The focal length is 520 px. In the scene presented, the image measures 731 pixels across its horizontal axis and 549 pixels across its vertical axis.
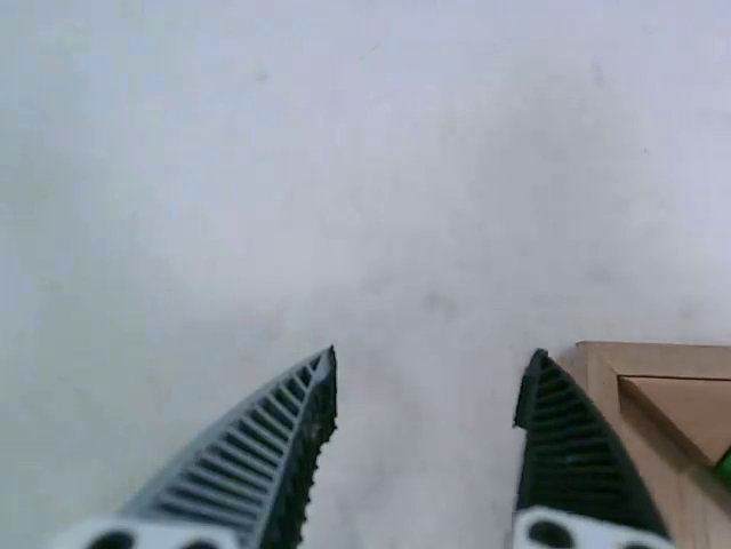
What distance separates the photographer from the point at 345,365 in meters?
0.15

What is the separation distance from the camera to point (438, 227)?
15.4 cm

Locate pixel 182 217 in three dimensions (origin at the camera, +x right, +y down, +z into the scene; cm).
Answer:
(-5.1, -1.5, 15.4)

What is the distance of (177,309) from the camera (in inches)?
5.86

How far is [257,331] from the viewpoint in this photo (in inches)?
5.80

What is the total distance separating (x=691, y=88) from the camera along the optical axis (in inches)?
6.51

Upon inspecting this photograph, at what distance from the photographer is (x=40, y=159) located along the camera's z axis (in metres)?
0.16

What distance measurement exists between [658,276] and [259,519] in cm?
13.3

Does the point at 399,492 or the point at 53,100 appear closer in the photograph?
the point at 399,492

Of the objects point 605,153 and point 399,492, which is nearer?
point 399,492

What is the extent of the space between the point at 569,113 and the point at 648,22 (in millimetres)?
44

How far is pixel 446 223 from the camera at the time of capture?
15.5cm

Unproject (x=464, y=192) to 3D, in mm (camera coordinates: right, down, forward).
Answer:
(33, -23, 157)

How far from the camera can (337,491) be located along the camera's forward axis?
0.459 feet

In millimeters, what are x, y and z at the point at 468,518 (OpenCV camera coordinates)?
(31, 67, 139)

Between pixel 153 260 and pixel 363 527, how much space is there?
0.10 m

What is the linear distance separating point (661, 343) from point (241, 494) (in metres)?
0.13

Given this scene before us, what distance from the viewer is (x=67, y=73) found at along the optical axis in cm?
16.5

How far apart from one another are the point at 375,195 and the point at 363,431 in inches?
2.68

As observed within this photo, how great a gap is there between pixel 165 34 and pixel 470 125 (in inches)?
3.98

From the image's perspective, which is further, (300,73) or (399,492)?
(300,73)
